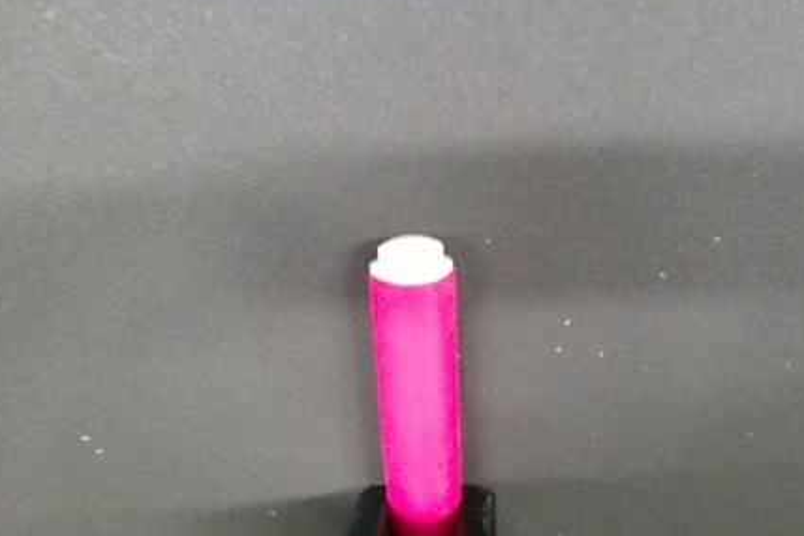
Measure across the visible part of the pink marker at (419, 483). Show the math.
Actual size ≈ 1.5 cm
Endpoints: (385, 486), (462, 481)
Apparent size = √((462 - 385)² + (486 - 481)²) = 77 px
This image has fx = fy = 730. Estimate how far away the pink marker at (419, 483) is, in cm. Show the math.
Depth = focal length · actual size / apparent size = 730 · 1.5 / 77 = 14.2 cm
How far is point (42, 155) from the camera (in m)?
0.134
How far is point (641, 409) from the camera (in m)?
0.157
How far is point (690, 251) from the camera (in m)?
0.147
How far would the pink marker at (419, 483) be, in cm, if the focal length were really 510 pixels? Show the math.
Depth = focal length · actual size / apparent size = 510 · 1.5 / 77 = 9.9 cm
